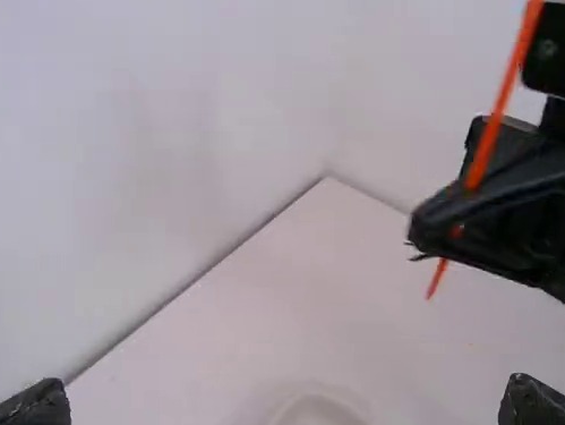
The range from the camera to the spot at <409, 98> is nine hundred twenty-three millimetres.
The actual distance between the spot at <68, 25> and the spot at <384, 57> is close to six hundred seventy-six millimetres.
The spot at <384, 57> has a depth from the camera of nine hundred fourteen millimetres.
The camera is separated from the spot at <413, 343> by seven hundred twenty-four millimetres.
